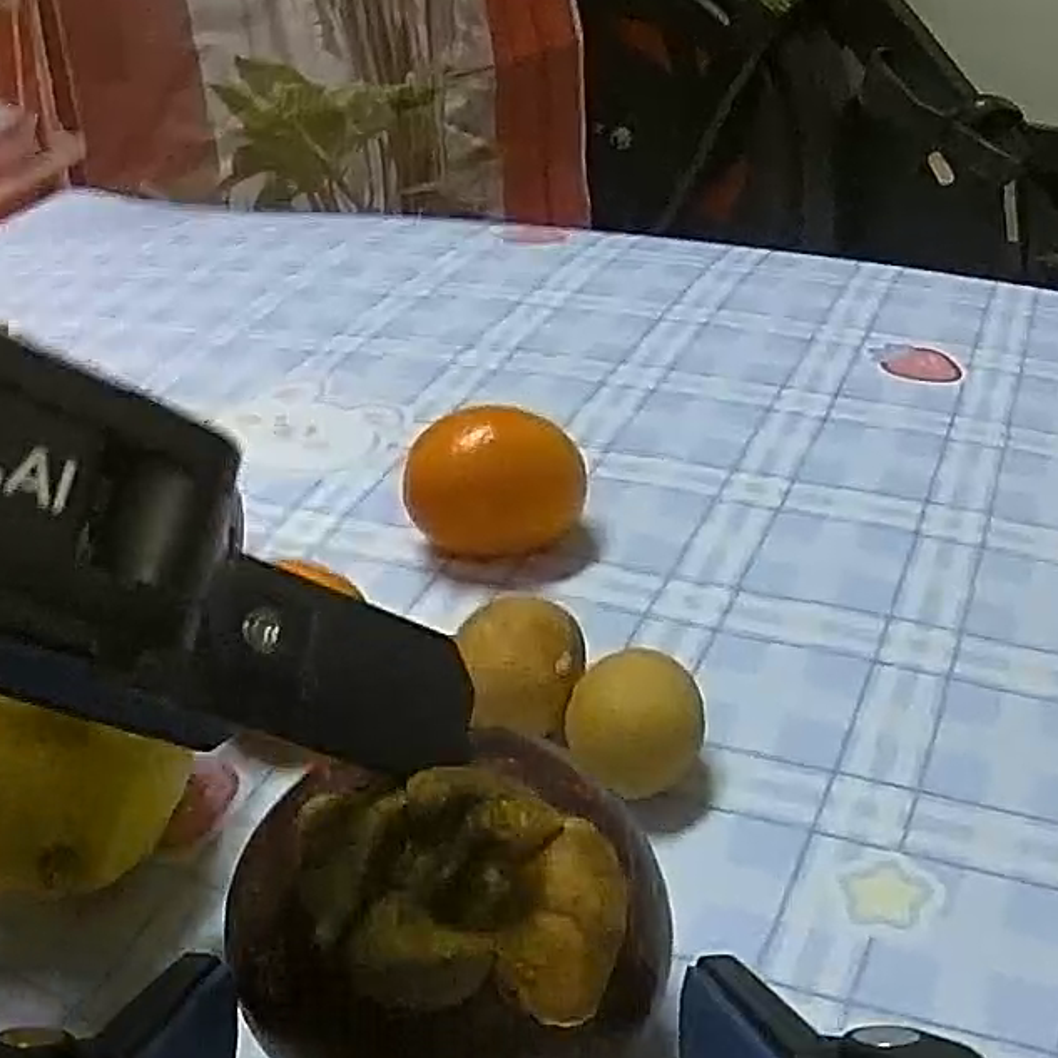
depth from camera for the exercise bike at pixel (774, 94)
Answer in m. Roughly 1.079 m from the viewpoint.
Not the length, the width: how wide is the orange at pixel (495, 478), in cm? roughly 4.1 cm
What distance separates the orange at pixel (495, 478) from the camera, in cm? Roughly 27.6 cm.
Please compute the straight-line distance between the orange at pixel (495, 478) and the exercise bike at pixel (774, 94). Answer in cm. About 99.5 cm.
